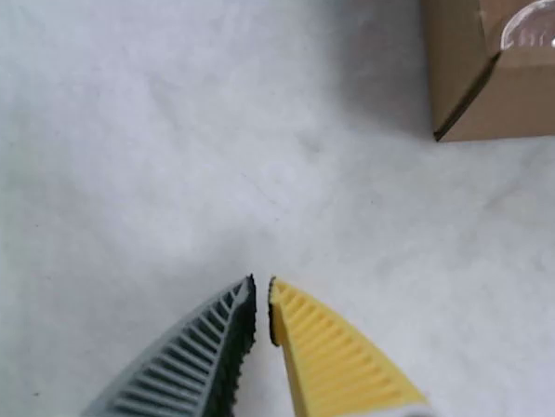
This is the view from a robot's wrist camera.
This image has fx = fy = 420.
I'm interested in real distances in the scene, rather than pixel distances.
Q: How far off is point (x=298, y=20) from point (x=82, y=377)?
A: Roughly 18.3 cm in a straight line.
Q: What depth does the camera see point (x=298, y=20) at?
A: 19.7 cm or so.
Q: Tell me how far into the scene point (x=82, y=377) sits, measured from the camera.
A: Maybe 17.6 cm.
Q: How far into the scene is point (x=421, y=173), counting from the camera?
A: It's roughly 17.7 cm from the lens.
Q: how far apart point (x=186, y=187) and point (x=319, y=182)
A: Looks like 5.9 cm.
